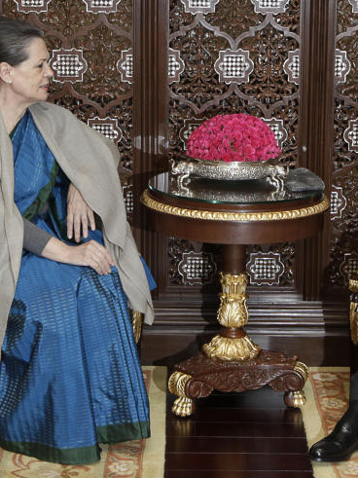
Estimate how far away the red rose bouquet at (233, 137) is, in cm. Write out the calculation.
Edges: (186, 143), (278, 143)
True span ≈ 37.1 cm
Span in pixels = 278 - 186 = 92 px
Focal length ≈ 1040 px
Distance from the camera = focal length × true span / span in pixels = 1040 × 37.1 / 92 = 419.4 cm
